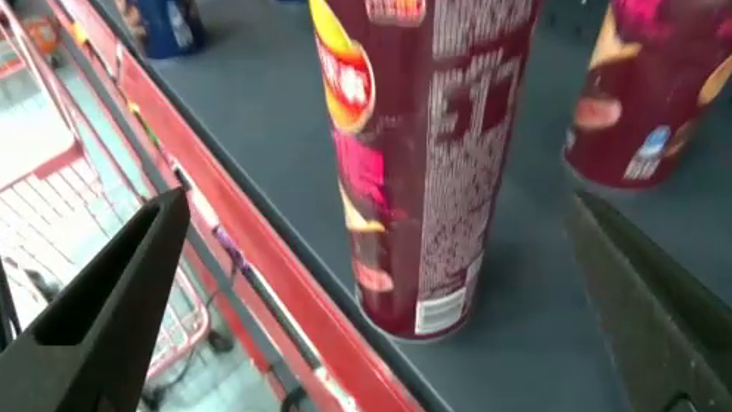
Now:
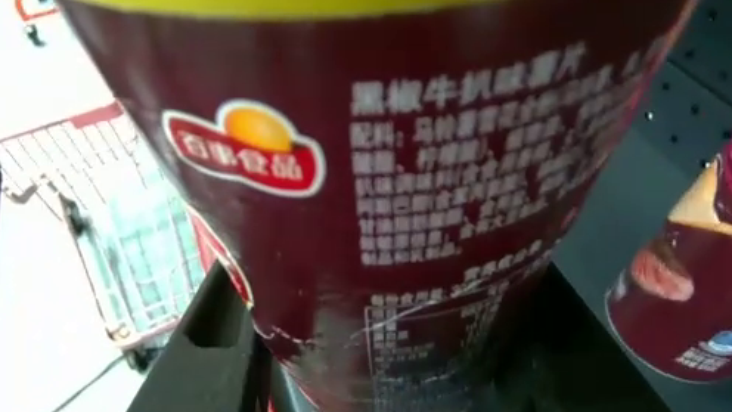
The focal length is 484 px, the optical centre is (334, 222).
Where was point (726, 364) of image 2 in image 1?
[659, 164]
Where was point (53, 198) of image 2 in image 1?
[17, 272]
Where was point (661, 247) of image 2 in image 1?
[590, 91]
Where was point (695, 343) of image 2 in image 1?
[634, 153]
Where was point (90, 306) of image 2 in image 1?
hidden
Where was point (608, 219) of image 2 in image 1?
[546, 99]
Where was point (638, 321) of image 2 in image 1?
[590, 156]
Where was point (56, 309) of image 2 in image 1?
hidden
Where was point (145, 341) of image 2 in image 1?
[151, 382]
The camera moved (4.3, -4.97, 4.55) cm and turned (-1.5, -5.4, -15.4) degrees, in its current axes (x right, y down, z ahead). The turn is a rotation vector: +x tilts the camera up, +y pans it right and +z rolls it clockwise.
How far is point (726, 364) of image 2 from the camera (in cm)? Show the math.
In image 1: (659, 164)
Lens distortion: small
With the camera's turn undone = (659, 164) rotated by (1.5, 5.4, 15.4) degrees = (736, 248)
Parallax in y = 248 − 364 = -116 px
Pixels from centre = 248 − 222 = 26 px
Depth = (focal length × move down − pixels from centre × move ahead) ÷ parallax = (484 × (-4.97) − 26 × 4.55) ÷ (-116) = (-2405.48 − 118.3) ÷ (-116) = -2523.78 ÷ (-116) = 21.8 cm
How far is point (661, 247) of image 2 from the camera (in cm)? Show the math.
In image 1: (590, 91)
Lens distortion: small
With the camera's turn undone = (590, 91) rotated by (1.5, 5.4, 15.4) degrees = (683, 153)
Parallax in y = 153 − 247 = -94 px
Pixels from centre = 153 − 222 = -69 px
Depth = (focal length × move down − pixels from centre × move ahead) ÷ parallax = (484 × (-4.97) − (-69) × 4.55) ÷ (-94) = (-2405.48 − (-313.95)) ÷ (-94) = -2091.53 ÷ (-94) = 22.3 cm
